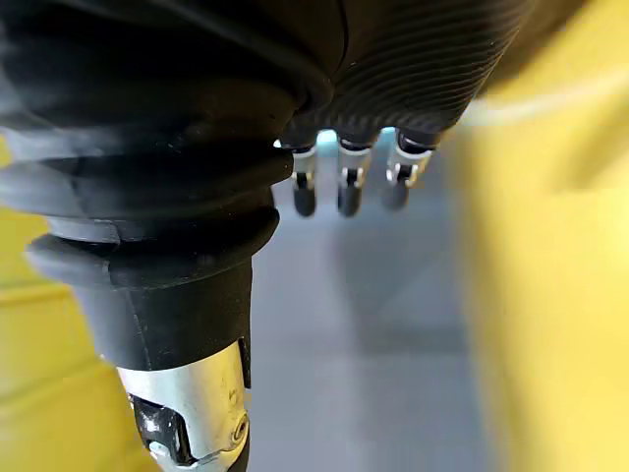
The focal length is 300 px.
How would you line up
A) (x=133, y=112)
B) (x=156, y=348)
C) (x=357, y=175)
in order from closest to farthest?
(x=133, y=112) → (x=156, y=348) → (x=357, y=175)

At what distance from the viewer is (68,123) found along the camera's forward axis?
0.149ft

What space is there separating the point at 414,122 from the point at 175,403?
10.4cm

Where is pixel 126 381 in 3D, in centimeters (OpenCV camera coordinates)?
(-4.7, 3.4, 7.6)

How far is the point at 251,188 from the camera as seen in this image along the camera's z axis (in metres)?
0.06

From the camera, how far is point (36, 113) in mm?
44

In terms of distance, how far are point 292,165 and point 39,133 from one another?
0.154ft

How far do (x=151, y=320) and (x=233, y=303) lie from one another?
0.061ft

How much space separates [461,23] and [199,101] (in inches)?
2.17

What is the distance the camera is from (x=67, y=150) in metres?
0.05

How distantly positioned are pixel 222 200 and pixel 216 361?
0.148 ft

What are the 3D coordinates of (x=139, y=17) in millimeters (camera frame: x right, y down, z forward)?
(-22, -30, 38)

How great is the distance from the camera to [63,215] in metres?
0.05

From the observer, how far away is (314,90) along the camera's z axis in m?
0.06

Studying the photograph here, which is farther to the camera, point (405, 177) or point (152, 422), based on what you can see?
point (405, 177)

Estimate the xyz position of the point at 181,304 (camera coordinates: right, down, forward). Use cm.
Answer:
(-2.9, 1.3, 6.8)

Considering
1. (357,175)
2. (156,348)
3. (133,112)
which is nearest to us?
(133,112)

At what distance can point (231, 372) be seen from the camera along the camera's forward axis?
0.08 metres

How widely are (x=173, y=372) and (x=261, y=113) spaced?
6.4 cm

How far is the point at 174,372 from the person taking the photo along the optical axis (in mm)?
75

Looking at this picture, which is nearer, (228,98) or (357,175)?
(228,98)

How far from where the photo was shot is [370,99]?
0.08 metres
